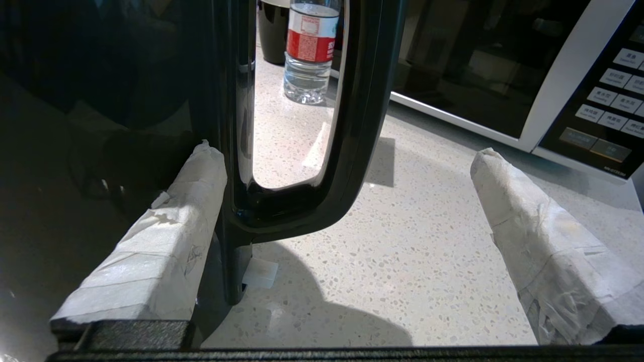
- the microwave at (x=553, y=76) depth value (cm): 33
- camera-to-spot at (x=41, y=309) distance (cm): 13
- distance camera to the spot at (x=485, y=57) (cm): 36
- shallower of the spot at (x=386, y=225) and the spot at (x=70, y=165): spot at (x=70, y=165)
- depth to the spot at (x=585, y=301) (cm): 7
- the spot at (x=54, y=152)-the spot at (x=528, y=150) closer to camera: spot at (x=54, y=152)
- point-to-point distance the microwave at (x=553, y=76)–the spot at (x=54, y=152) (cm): 41
